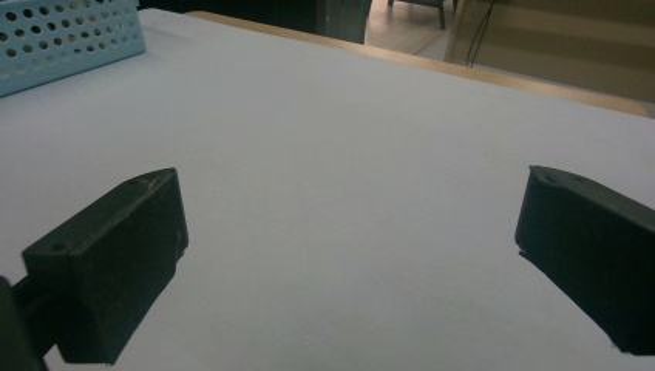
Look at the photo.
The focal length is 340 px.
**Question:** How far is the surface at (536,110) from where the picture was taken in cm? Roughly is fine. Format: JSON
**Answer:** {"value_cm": 35}

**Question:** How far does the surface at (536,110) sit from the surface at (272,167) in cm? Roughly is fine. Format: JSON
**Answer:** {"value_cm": 29}

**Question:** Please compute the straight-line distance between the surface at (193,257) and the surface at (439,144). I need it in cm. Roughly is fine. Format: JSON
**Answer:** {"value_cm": 22}

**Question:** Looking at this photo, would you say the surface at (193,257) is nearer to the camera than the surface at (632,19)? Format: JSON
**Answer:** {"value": true}

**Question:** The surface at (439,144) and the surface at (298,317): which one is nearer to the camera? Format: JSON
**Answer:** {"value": "surface at (298,317)"}

